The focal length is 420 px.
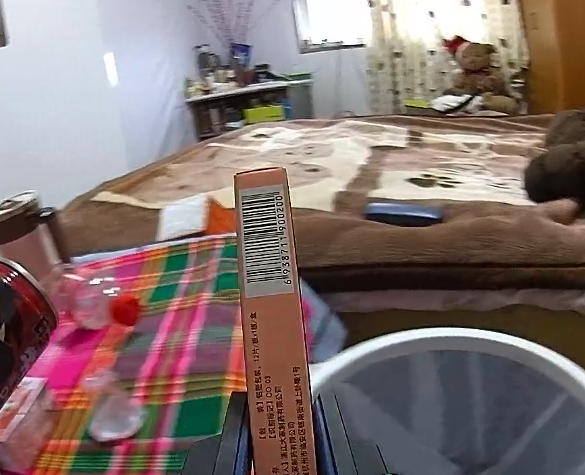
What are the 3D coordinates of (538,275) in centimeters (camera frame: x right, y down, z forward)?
(35.7, 4.2, 53.0)

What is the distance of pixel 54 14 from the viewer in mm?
1517

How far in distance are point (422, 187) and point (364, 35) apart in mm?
2005

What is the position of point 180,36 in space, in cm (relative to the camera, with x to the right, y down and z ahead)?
(-71.0, -136.1, 247.0)

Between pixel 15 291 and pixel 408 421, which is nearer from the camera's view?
pixel 15 291

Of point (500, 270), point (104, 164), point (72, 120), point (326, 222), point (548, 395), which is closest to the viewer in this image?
point (548, 395)

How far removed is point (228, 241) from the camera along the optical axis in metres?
0.524

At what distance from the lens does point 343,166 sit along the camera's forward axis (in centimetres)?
111.2

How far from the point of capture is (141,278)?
0.486m

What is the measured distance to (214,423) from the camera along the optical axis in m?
0.254

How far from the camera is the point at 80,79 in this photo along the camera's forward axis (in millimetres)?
1726

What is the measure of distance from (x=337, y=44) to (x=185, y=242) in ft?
8.078

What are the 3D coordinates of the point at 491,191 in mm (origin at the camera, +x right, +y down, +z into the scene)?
(439, -115, 849)

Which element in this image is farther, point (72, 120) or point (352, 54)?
point (352, 54)

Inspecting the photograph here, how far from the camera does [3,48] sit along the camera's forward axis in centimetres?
129.0

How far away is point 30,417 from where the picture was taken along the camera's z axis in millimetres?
237

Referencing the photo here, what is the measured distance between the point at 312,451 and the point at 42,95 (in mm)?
1934

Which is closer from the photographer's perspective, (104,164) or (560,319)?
(560,319)

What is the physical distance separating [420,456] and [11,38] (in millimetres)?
1948

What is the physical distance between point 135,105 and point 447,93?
6.000ft

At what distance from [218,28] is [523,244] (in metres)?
2.754

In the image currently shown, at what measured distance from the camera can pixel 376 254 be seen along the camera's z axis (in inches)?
23.97

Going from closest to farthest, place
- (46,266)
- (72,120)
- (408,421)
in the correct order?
(408,421) → (46,266) → (72,120)
